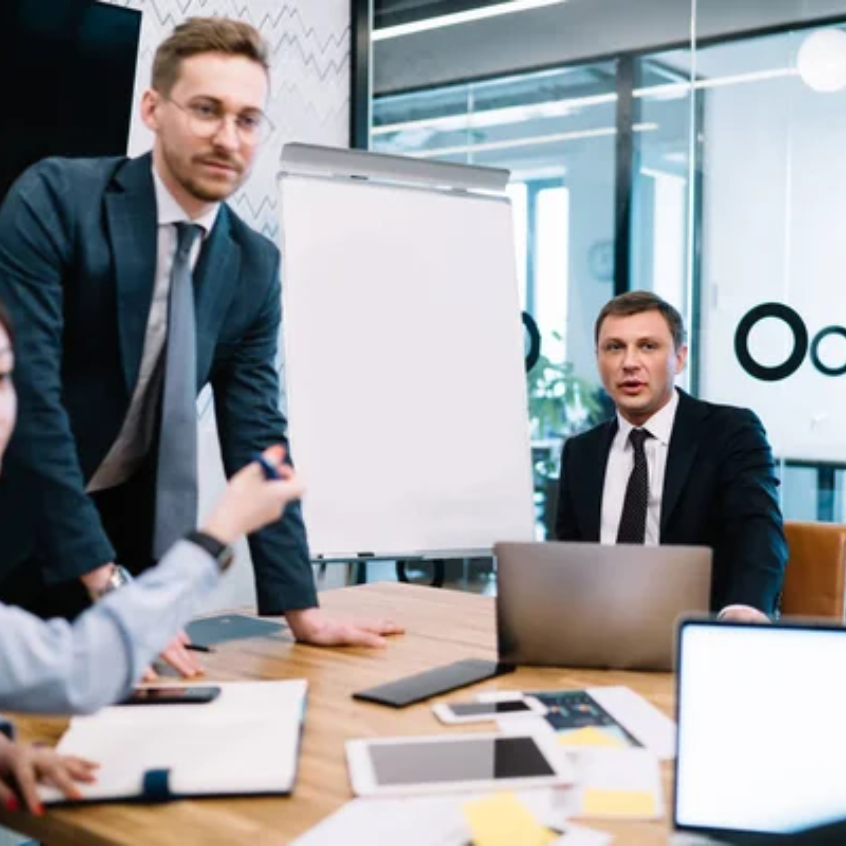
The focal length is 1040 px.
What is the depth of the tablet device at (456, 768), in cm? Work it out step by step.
Endpoints: (347, 768), (564, 758)
Real span ~ 25.6 cm
Apparent span = sqrt((564 - 347)**2 + (768 - 758)**2) = 217 px
Distance from the camera = focal length * real span / apparent span = 1040 * 25.6 / 217 = 122.7 cm
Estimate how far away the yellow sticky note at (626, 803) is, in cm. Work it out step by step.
Endpoints: (580, 803), (662, 806)
Real span ~ 9.0 cm
Apparent span = sqrt((662 - 580)**2 + (806 - 803)**2) = 82 px
Distance from the camera = focal length * real span / apparent span = 1040 * 9.0 / 82 = 114.1 cm
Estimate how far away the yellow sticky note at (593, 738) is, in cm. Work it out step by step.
Endpoints: (558, 739), (624, 740)
Real span ~ 8.5 cm
Apparent span = sqrt((624 - 558)**2 + (740 - 739)**2) = 66 px
Distance from the camera = focal length * real span / apparent span = 1040 * 8.5 / 66 = 133.9 cm
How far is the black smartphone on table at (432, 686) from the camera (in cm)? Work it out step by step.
Endpoints: (352, 696), (514, 667)
Real span ~ 24.8 cm
Apparent span = sqrt((514 - 352)**2 + (696 - 667)**2) = 165 px
Distance from the camera = focal length * real span / apparent span = 1040 * 24.8 / 165 = 156.3 cm
